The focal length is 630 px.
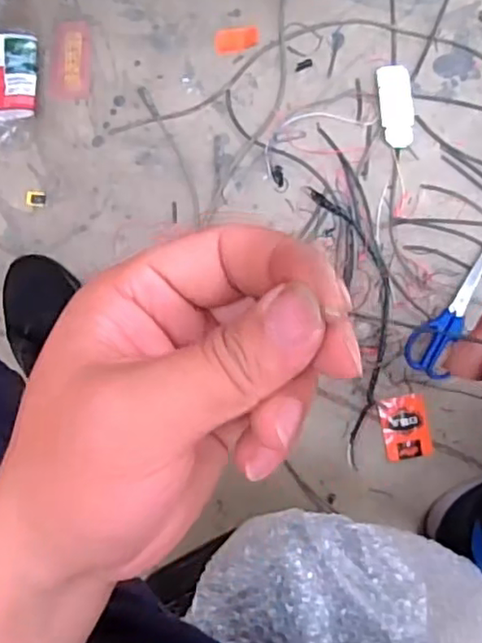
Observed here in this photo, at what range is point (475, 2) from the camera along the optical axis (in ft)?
2.36

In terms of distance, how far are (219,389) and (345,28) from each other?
2.226 ft

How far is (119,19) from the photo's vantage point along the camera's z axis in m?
0.73

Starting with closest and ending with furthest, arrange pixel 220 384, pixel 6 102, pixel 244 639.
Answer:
pixel 220 384 → pixel 244 639 → pixel 6 102

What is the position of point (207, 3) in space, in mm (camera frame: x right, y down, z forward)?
(-39, -370, 725)

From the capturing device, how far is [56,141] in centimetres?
73.3

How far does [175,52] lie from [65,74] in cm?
13.4

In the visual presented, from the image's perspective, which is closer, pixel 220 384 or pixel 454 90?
pixel 220 384

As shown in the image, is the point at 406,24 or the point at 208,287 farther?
the point at 406,24

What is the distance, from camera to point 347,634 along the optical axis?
1.609ft

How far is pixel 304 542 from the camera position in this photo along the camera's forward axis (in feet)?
1.71

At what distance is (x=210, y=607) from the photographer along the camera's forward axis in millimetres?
493

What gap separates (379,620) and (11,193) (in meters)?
0.59

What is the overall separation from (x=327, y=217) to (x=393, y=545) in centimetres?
36.2

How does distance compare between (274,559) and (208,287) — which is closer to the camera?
(208,287)

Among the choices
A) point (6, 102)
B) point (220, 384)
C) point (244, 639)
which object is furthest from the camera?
point (6, 102)

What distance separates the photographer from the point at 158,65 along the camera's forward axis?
0.73 metres

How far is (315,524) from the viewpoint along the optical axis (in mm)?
527

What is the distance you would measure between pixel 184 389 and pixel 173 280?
3.5cm

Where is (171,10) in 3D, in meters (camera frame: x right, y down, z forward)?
(-0.082, -0.364, 0.726)

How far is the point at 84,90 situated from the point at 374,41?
34.0 centimetres

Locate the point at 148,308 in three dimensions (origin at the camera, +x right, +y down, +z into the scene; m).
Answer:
(-0.026, -0.004, 0.176)

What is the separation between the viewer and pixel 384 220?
28.60 inches
